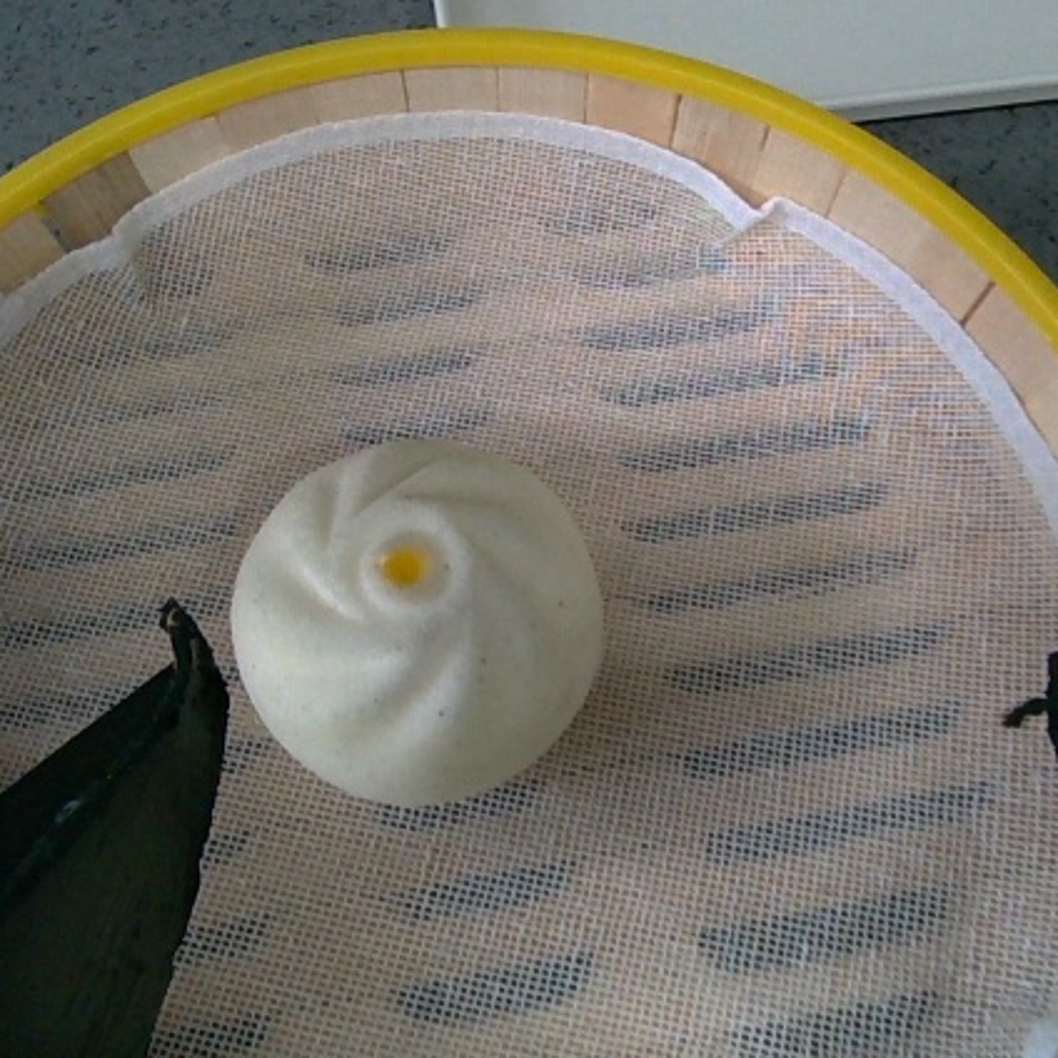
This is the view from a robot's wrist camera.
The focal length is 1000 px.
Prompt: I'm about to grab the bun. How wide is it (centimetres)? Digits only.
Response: 5.3

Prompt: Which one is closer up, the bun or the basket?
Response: bun

